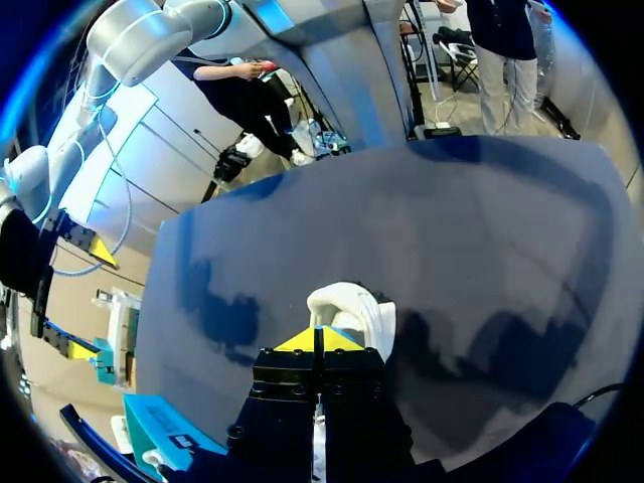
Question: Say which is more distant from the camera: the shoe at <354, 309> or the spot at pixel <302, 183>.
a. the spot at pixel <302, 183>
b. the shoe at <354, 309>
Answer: a.

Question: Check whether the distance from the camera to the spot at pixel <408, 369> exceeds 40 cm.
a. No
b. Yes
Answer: a.

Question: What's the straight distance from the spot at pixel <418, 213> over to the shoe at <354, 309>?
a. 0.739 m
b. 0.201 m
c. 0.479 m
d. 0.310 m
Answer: b.

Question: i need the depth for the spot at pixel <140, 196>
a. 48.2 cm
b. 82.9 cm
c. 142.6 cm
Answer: c.

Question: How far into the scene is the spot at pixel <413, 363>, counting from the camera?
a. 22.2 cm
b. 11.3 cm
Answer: a.

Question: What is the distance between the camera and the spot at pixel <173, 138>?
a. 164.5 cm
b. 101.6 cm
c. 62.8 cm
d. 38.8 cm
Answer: a.

